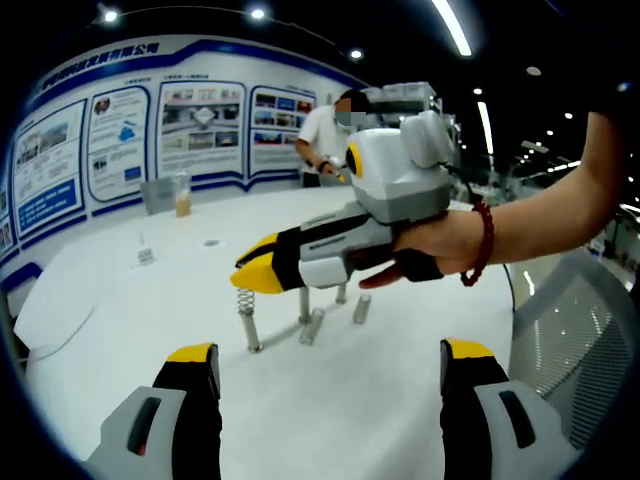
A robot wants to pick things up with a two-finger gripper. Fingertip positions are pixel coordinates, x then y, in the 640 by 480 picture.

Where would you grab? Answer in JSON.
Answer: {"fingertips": [[344, 308], [380, 309]]}

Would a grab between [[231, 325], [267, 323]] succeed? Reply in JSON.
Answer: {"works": true}

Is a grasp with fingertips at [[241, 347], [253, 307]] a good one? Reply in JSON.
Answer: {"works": false, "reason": "blocked"}

